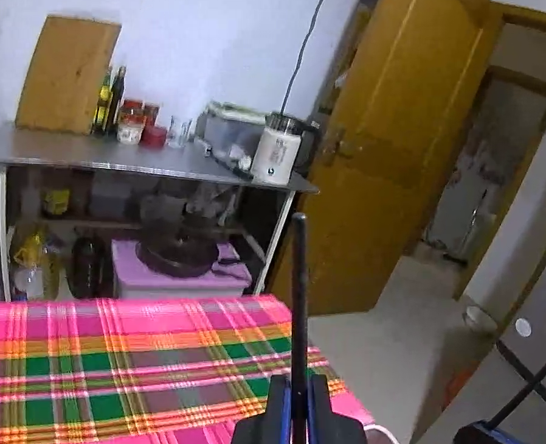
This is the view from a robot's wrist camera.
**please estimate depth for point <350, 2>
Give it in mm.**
1589 millimetres

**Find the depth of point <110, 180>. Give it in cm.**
137.8 centimetres

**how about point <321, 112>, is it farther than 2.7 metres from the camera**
no

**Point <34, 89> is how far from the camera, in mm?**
1153 millimetres

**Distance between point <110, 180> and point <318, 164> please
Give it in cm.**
83.3 centimetres

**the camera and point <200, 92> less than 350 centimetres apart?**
yes

